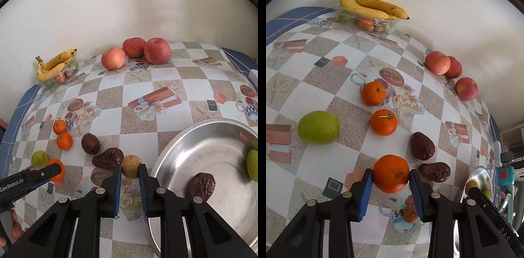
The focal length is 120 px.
depth reading for the green fruit at pixel (318, 128) - 4.1 inches
depth reading for the point at (395, 93) - 8.4 inches
depth reading for the point at (353, 143) - 5.9 inches
depth reading for the point at (386, 84) - 8.3 inches
